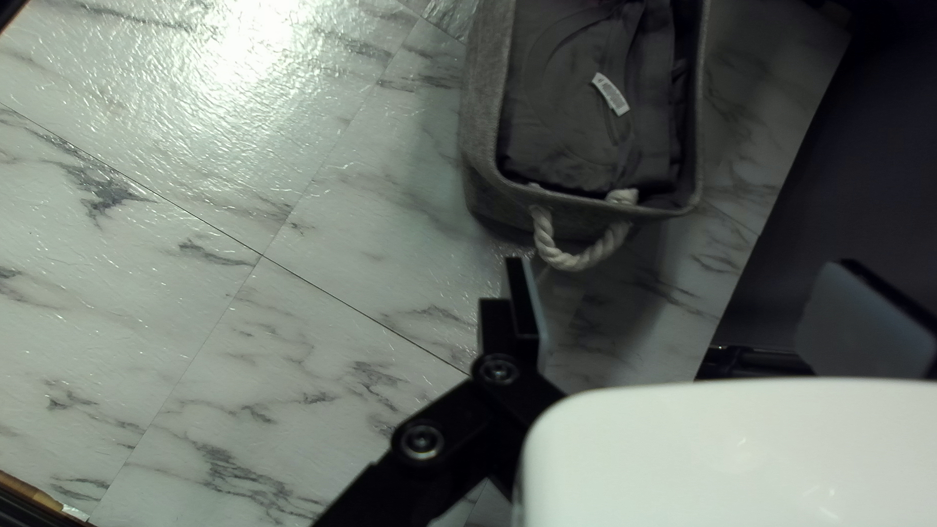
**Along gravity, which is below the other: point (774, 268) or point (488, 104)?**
Point (774, 268).

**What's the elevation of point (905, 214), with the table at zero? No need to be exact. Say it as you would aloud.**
Fourteen centimetres.

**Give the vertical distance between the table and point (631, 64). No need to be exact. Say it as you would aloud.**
Four centimetres.

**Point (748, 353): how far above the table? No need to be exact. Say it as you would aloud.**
Three centimetres.

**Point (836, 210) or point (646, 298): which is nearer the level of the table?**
Point (646, 298).

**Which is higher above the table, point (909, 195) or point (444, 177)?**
Point (909, 195).

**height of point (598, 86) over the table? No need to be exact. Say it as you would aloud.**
Four centimetres.

